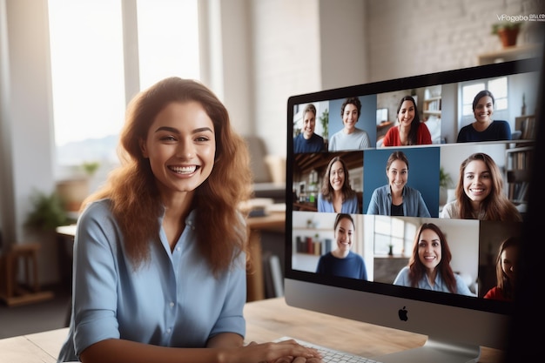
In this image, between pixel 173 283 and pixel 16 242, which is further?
pixel 16 242

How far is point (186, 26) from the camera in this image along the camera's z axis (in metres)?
6.50

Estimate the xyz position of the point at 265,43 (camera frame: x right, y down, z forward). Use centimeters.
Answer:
(-9, -161, 652)

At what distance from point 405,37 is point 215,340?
205 inches

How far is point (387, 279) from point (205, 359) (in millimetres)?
370

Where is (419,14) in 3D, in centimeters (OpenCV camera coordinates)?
(150, -170, 572)

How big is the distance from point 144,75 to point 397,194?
5.46m

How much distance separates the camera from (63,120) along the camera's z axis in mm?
5566

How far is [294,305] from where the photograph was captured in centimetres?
126

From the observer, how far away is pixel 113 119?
5906mm

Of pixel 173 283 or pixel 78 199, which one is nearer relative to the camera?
pixel 173 283

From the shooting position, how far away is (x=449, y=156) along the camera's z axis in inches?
37.9

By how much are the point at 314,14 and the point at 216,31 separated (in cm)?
132

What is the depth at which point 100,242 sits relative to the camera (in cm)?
110

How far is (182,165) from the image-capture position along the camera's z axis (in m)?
1.17

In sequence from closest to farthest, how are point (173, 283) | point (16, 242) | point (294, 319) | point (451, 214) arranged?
1. point (451, 214)
2. point (173, 283)
3. point (294, 319)
4. point (16, 242)

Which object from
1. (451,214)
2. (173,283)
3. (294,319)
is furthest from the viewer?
(294,319)

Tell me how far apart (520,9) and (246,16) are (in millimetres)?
3095

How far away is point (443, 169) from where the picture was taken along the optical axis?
0.97 metres

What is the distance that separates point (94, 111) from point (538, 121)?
5891 millimetres

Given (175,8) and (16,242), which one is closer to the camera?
(16,242)

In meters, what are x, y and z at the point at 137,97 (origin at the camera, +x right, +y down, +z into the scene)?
(-0.30, -0.18, 1.23)

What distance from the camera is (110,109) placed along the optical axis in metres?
5.86
